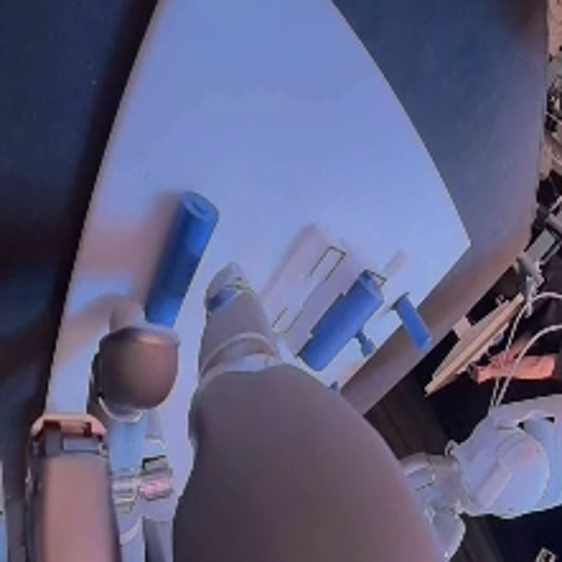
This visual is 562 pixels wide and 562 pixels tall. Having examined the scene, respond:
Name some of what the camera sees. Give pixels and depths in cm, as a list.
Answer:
- board (237, 80): 11.0 cm
- peg (179, 255): 12.0 cm

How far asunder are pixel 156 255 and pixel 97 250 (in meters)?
0.025

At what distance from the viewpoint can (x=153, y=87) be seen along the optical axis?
0.306ft

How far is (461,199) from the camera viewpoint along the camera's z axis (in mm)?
292

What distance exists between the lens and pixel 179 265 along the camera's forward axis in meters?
0.122

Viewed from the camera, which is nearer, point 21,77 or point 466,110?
point 21,77

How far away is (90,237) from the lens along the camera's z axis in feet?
0.346

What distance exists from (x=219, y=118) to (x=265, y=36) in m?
0.026

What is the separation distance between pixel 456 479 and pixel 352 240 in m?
0.301

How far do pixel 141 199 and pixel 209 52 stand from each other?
0.148 ft

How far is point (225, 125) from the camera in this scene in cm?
11.7

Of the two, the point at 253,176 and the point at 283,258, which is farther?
the point at 283,258

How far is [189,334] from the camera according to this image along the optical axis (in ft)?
0.562

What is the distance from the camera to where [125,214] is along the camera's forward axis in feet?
0.366

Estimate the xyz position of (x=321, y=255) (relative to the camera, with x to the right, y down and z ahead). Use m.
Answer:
(0.021, -0.011, 0.181)

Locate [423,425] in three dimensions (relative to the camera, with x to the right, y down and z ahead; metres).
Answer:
(1.006, 0.729, 2.204)

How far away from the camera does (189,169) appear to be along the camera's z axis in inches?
4.66

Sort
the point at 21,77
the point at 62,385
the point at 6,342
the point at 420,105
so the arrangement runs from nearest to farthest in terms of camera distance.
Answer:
the point at 21,77
the point at 6,342
the point at 62,385
the point at 420,105
